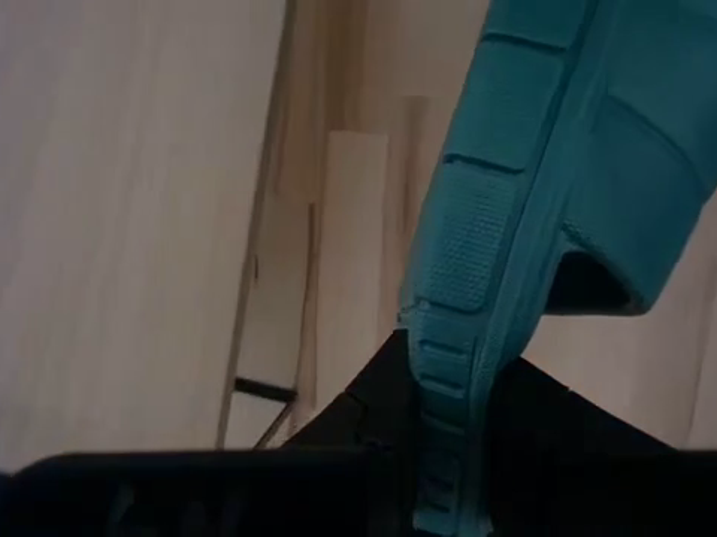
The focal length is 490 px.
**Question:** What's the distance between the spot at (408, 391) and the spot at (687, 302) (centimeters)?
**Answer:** I'd say 32.4 cm.

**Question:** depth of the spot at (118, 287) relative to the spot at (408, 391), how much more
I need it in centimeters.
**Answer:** 14.1 cm more distance.

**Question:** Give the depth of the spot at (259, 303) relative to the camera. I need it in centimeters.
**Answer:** About 36.4 cm from the camera.

